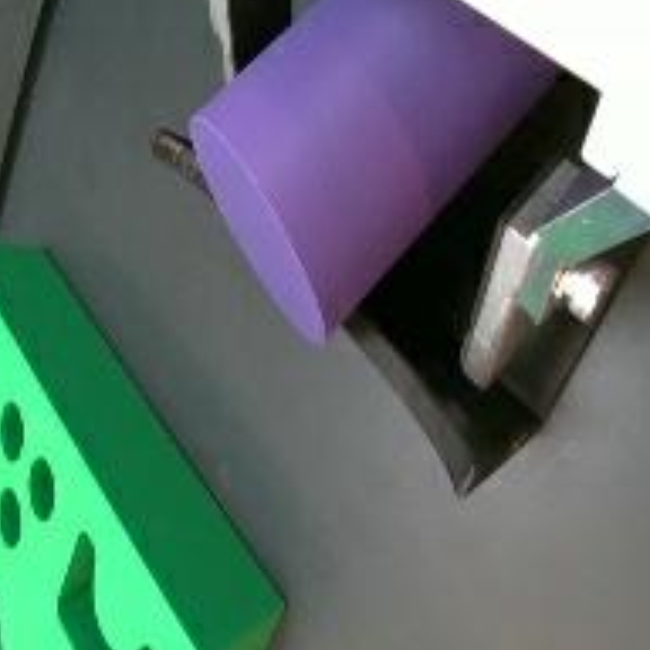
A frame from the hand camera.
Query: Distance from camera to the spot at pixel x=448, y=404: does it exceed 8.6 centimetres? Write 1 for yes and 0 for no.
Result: 1
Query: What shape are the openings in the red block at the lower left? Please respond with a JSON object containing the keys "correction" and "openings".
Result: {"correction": "The block at the lower left is green, not red.", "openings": "Several are rounded holes, and one is a larger elongated opening."}
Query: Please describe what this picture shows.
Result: The picture shows a purple cylinder beside the dark jaws of a gripper, above a grey surface on which a green block with several holes is partly visible.
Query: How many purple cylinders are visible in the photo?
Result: One purple cylinder
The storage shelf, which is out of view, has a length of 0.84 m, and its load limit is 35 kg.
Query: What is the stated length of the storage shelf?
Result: The stated length of the storage shelf is 0.84 m.
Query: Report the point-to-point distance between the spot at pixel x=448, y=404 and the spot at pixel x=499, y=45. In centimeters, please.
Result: Around 6.4 centimetres
